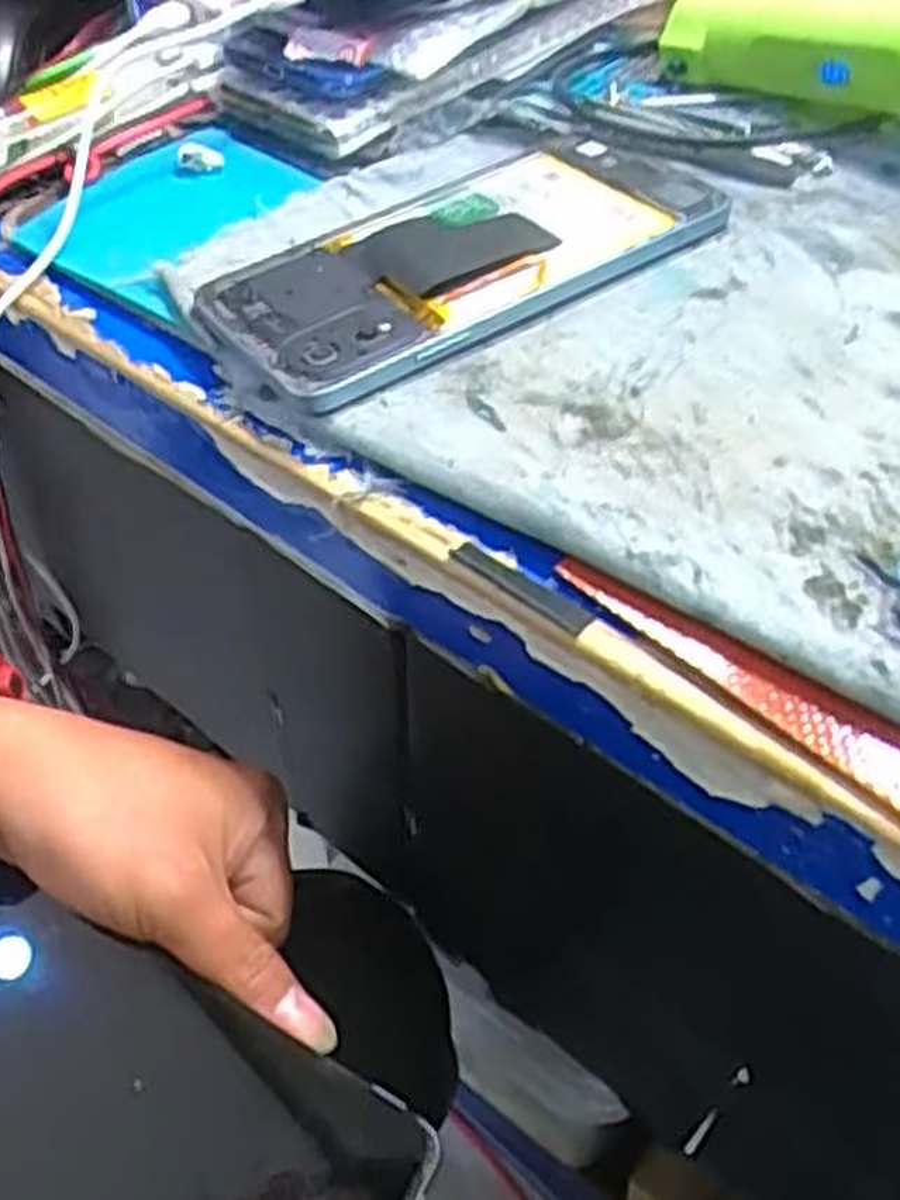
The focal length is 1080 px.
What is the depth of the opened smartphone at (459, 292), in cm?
34.7
